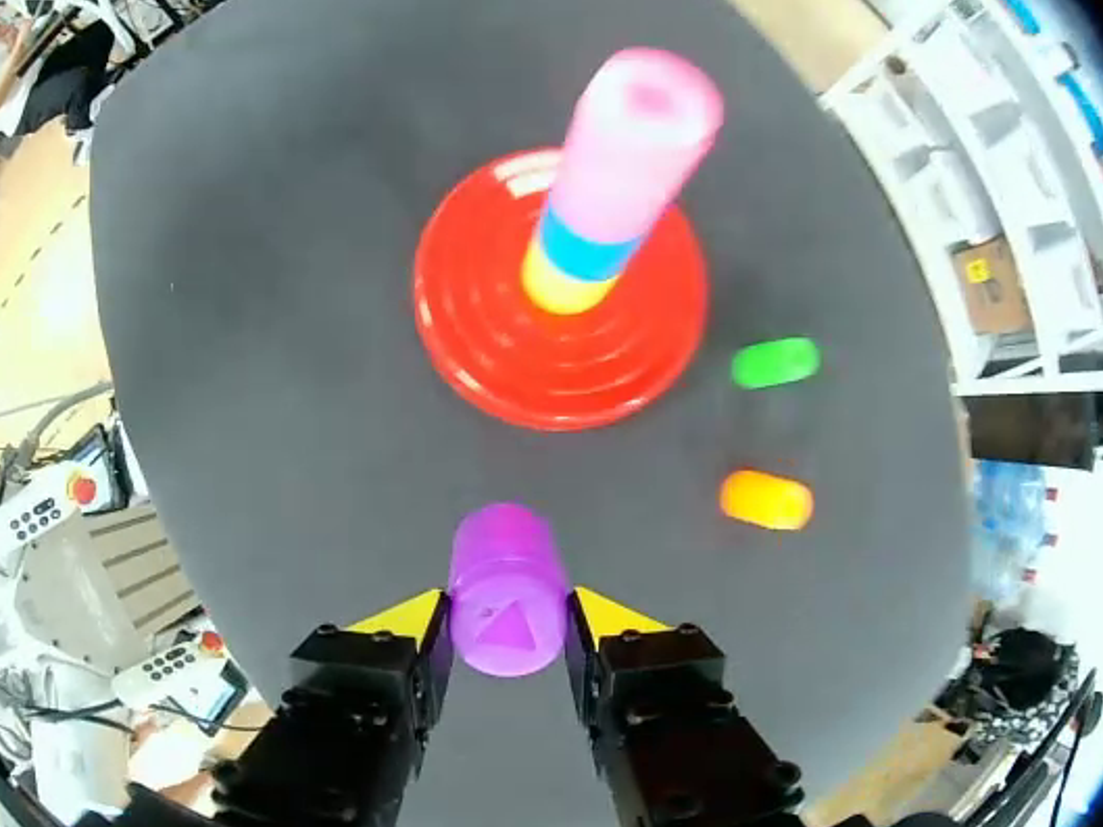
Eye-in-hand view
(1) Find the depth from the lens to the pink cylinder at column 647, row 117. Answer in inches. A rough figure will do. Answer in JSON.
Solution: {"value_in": 3}
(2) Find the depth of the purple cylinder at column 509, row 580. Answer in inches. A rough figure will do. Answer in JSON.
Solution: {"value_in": 4}
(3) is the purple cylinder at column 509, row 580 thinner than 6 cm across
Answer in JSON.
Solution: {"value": true}
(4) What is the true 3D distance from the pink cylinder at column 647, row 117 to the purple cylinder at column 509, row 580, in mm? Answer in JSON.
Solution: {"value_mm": 120}
